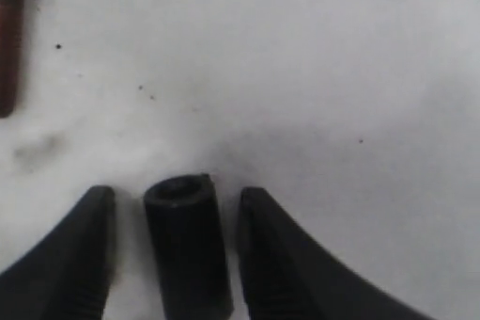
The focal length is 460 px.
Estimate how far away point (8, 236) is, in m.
0.124
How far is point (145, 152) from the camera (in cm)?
12.1
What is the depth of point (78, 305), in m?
0.080
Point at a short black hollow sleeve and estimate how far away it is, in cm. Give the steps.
Position in the image: (188, 254)
Edge pixels: (156, 260), (224, 248)
Size in the image = √((224 − 156)² + (260 − 248)²) = 69 px
Real size ≈ 1.7 cm
Depth = focal length × real size ÷ size in the image = 460 × 1.7 ÷ 69 = 11.3 cm
